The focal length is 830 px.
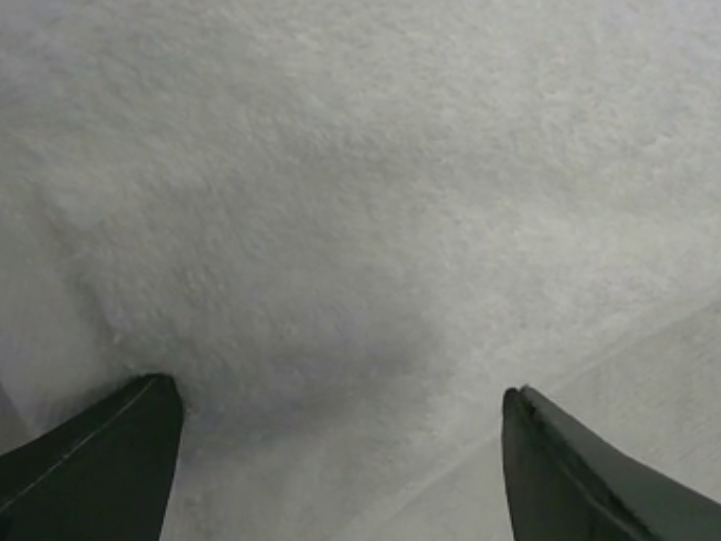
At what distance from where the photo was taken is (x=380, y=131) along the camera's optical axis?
15.8 centimetres

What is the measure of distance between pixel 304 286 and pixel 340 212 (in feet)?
0.051

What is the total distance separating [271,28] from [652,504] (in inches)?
3.88

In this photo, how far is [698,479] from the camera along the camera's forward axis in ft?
0.905

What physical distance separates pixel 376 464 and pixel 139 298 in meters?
0.068

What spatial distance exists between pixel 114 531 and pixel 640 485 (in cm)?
7.1

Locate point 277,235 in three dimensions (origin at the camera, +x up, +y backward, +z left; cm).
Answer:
(0.6, -15.3, 1.5)

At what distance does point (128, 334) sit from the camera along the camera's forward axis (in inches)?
5.68

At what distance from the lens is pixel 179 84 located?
5.43 inches

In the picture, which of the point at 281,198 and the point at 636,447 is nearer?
the point at 281,198

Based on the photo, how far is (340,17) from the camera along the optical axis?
0.493ft

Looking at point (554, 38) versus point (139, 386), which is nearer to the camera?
point (139, 386)

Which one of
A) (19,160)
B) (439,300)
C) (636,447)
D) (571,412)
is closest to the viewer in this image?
(19,160)

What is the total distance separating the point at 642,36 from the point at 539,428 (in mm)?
112

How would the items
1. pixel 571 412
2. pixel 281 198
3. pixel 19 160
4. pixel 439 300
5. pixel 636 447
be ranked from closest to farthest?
pixel 19 160
pixel 281 198
pixel 439 300
pixel 571 412
pixel 636 447

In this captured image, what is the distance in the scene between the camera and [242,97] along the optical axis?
0.144 meters

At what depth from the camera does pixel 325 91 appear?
151 mm

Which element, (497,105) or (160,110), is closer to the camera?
(160,110)

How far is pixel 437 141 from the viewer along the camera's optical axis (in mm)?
166

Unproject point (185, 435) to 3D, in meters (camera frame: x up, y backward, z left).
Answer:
(-0.031, -0.156, 0.033)

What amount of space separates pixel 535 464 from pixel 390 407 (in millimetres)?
60

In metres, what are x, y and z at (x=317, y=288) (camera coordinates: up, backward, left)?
(-0.004, -0.159, 0.008)

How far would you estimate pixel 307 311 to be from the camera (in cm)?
15.9
